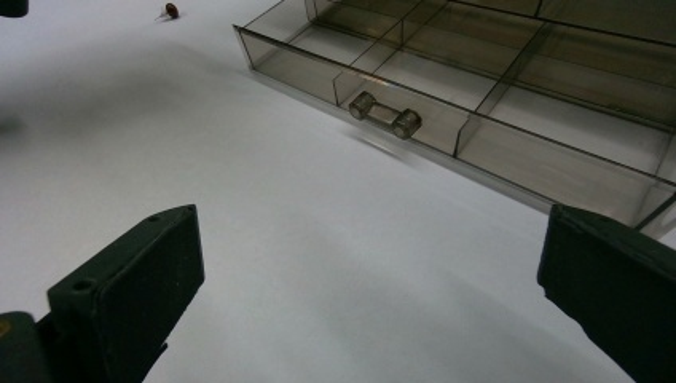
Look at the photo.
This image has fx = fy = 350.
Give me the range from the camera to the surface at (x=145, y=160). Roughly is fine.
~187 mm.
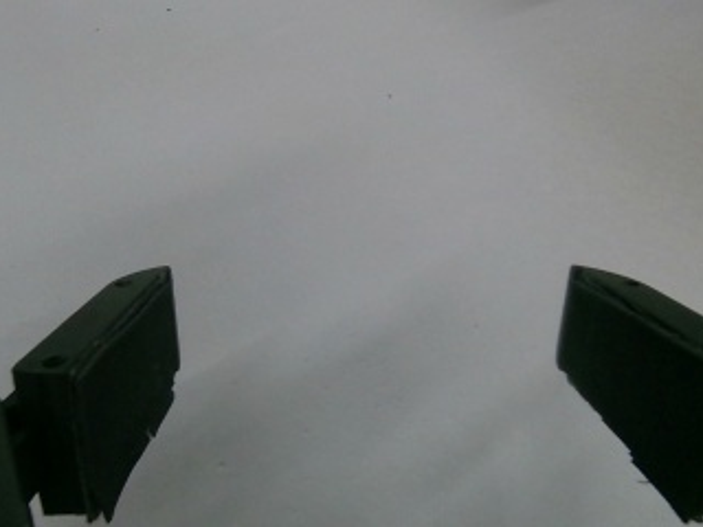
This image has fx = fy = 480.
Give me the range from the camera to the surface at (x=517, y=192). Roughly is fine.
~176 mm.
